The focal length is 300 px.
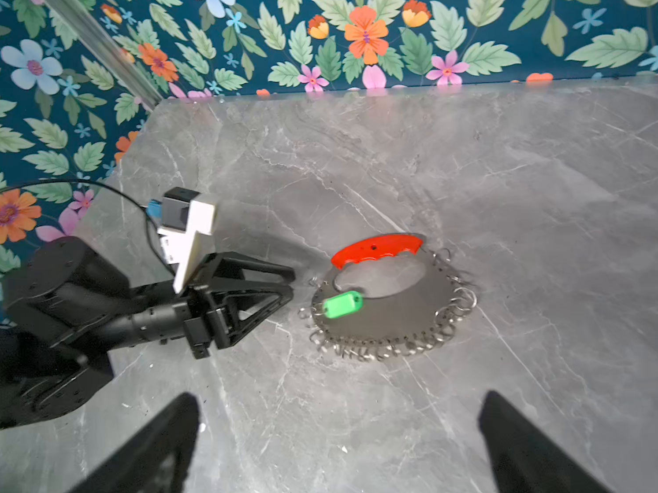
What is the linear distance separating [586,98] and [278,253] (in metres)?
0.450

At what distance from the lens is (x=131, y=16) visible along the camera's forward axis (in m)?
0.584

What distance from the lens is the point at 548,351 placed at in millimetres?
277

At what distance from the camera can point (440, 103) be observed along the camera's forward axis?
0.444 metres

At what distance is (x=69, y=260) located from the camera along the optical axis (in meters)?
0.249

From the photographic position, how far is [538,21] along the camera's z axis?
367mm

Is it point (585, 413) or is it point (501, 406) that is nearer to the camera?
point (501, 406)

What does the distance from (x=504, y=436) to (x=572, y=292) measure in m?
0.286

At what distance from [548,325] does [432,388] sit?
0.126 metres

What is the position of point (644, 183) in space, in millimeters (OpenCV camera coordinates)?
(339, -64, 308)

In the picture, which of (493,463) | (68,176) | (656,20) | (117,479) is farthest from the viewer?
(68,176)

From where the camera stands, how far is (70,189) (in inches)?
26.55

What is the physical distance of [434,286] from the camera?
33.6cm

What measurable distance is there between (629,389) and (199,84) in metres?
0.838

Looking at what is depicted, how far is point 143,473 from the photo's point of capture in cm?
7.3

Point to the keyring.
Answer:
[392,316]

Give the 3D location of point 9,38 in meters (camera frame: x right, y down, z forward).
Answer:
(-0.590, -0.361, 0.556)

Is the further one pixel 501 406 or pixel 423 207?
pixel 423 207
